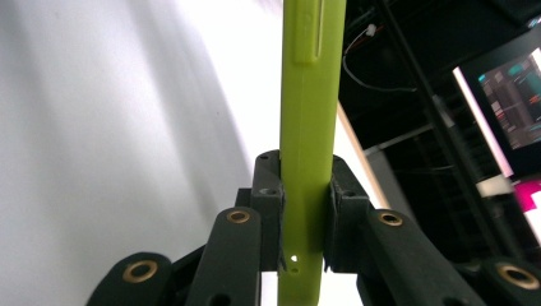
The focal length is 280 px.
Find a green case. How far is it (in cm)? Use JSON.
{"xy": [308, 128], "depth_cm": 7.9}
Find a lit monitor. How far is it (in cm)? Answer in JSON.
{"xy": [516, 96], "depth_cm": 125.6}
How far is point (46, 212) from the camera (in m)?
0.107
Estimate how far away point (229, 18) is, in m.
0.273
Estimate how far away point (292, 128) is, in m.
0.079
